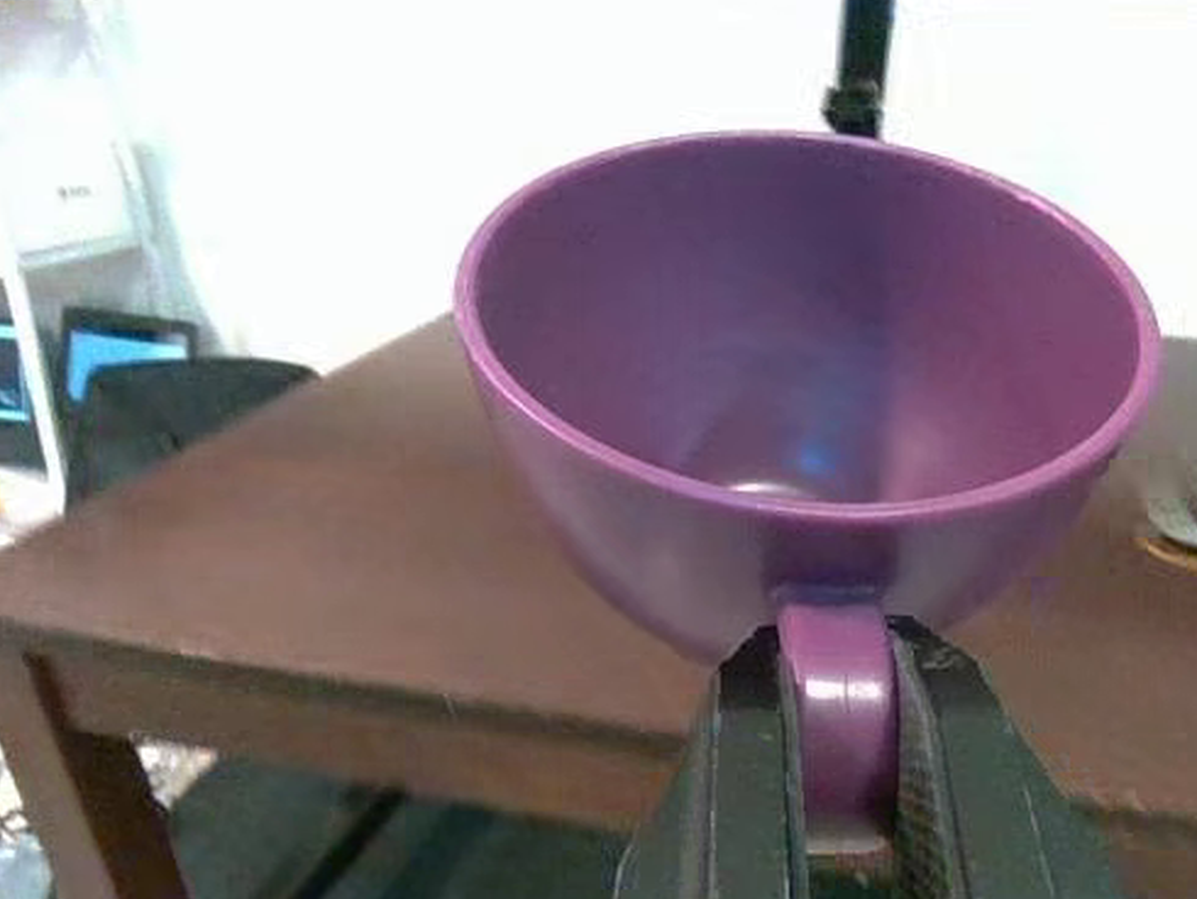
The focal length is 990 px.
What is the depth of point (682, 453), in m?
0.185
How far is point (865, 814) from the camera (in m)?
0.094
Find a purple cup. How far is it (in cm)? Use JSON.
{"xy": [807, 379], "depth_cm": 18.4}
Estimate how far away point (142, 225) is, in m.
1.413
